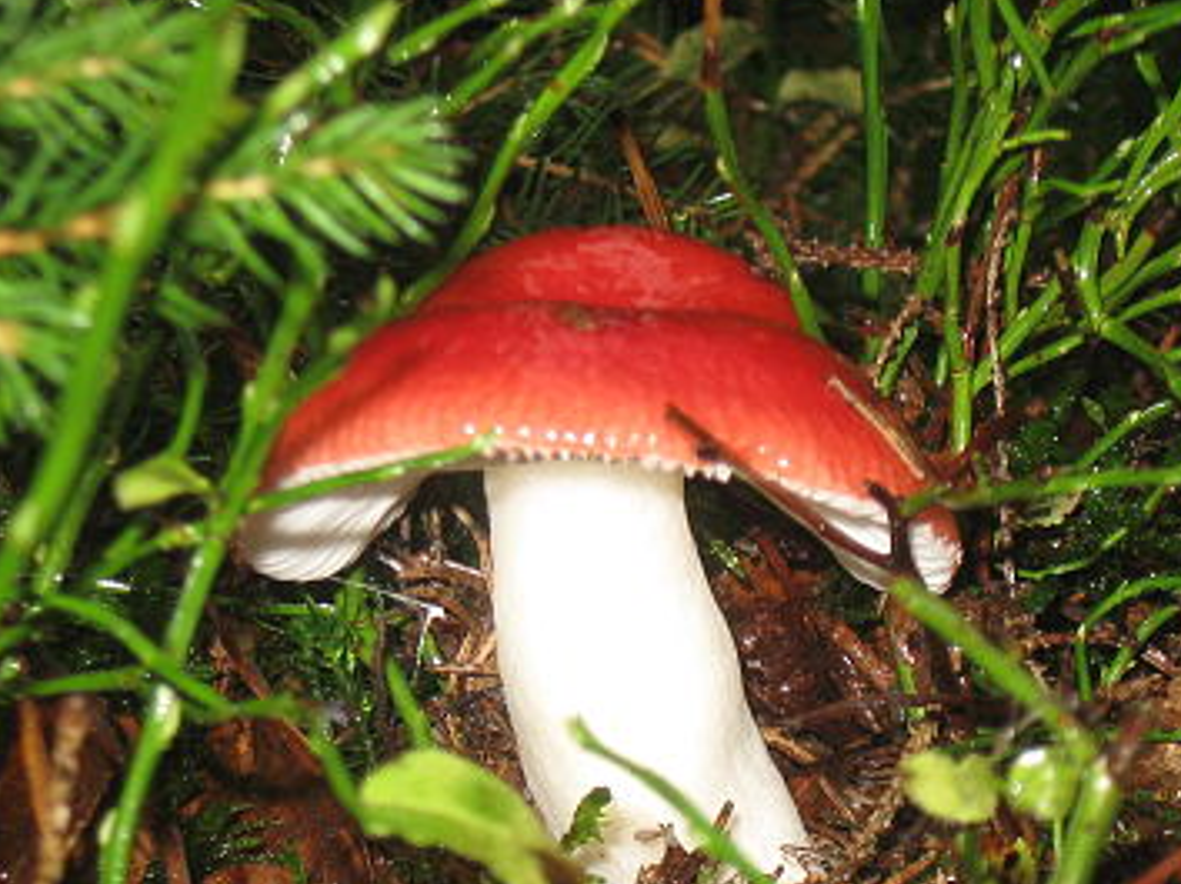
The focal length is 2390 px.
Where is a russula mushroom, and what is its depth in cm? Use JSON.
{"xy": [612, 502], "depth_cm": 26.1}
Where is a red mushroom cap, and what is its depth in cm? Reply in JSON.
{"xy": [602, 395], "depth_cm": 22.8}
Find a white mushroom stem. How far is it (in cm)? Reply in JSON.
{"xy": [625, 665], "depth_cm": 26.5}
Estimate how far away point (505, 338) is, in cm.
23.2
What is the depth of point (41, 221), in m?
0.182
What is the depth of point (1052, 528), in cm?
29.2
